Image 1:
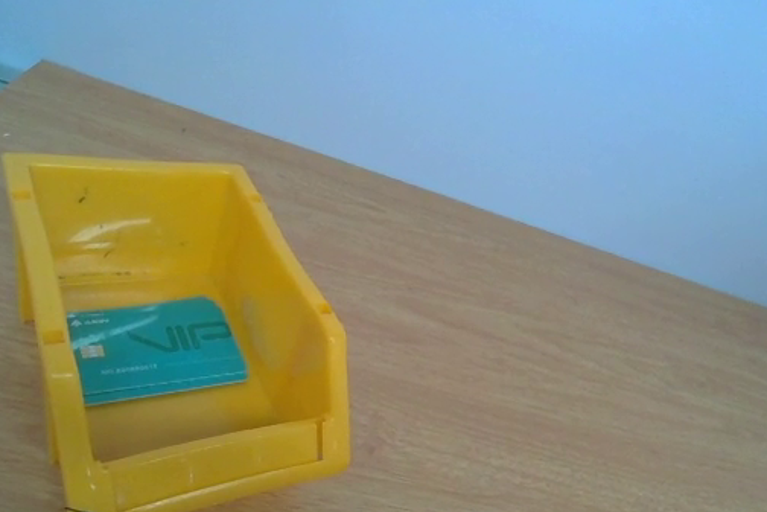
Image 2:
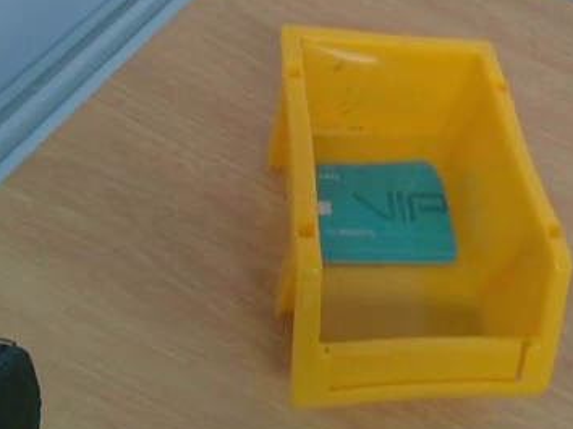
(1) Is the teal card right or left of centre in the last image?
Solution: right
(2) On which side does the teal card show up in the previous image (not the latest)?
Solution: left
